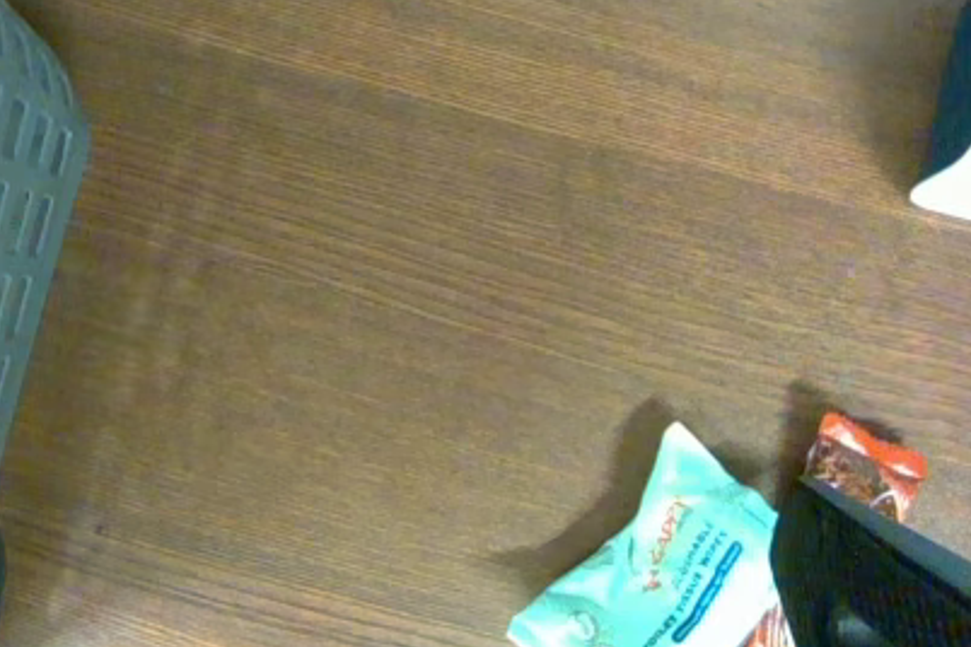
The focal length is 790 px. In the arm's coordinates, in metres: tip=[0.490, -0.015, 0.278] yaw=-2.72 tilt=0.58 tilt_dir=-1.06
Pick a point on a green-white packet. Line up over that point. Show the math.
Green-white packet: pixel (650, 611)
Where the gripper would land: (424, 392)
Offset right in the picture ≈ 0.100 m
Offset up in the picture ≈ -0.093 m
Picture right, in the arm's axes = (cos(yaw), sin(yaw)) = (cos(-2.72), sin(-2.72)) = (-0.912, -0.409)
Picture up, in the arm's axes = (-sin(yaw), cos(yaw)) = (0.409, -0.912)
Move = offset right × picture right + offset up × picture up = 0.100 × (-0.912, -0.409) + (-0.093) × (0.409, -0.912) = (-0.129, 0.044) m
New position = tip + move = (0.490, -0.015) + (-0.129, 0.044) = (0.361, 0.029) m
Length of the move = √((-0.129)² + 0.044²) = 0.136 m
Lined up already (within 0.02 m)? 0.136 ≥ 0.02, so no
